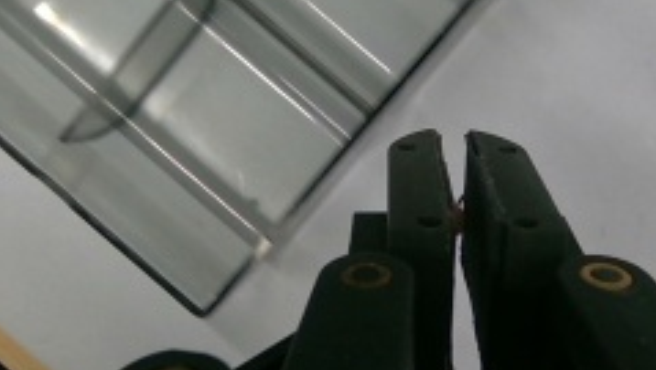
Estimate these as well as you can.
Of point (498, 193) and point (6, 31), the lower depth value goes to point (498, 193).
The camera sees point (424, 349) at a depth of 3.0 inches.
Between point (61, 72) and point (256, 187), the distance is 2.7 inches.
In camera coordinates, point (256, 187) has a depth of 7.3 inches.
The distance from the camera to point (300, 195) comes out to 7.2 inches.
